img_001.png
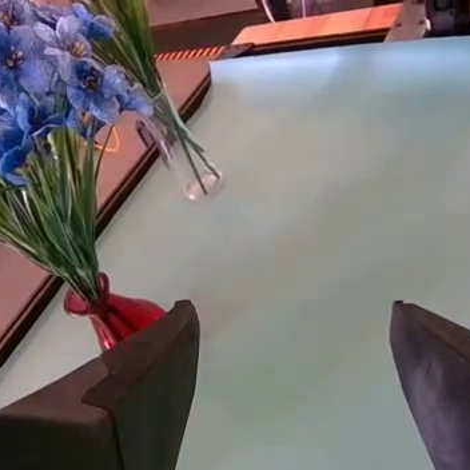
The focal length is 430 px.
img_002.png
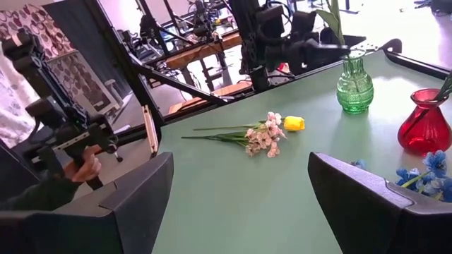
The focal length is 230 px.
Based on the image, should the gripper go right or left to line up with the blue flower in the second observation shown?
right
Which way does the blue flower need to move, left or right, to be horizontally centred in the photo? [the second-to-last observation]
right
